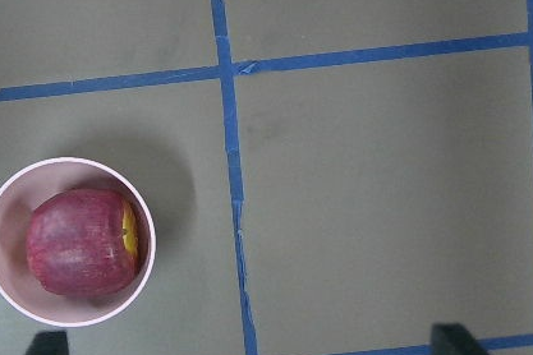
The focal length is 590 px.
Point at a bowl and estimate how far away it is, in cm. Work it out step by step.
Pixel: (53, 176)
Endpoints: (69, 157), (69, 327)
Apparent span = 327 - 157 = 170 px
Physical span: about 11.9 cm
Distance from the camera = focal length * physical span / apparent span = 590 * 11.9 / 170 = 41.3 cm
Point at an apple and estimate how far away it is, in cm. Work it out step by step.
Pixel: (81, 238)
Endpoints: (26, 243), (136, 243)
Apparent span = 136 - 26 = 110 px
Physical span: about 7.5 cm
Distance from the camera = focal length * physical span / apparent span = 590 * 7.5 / 110 = 40.2 cm
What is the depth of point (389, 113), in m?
0.452
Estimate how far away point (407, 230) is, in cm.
46.0
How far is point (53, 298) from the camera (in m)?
0.440
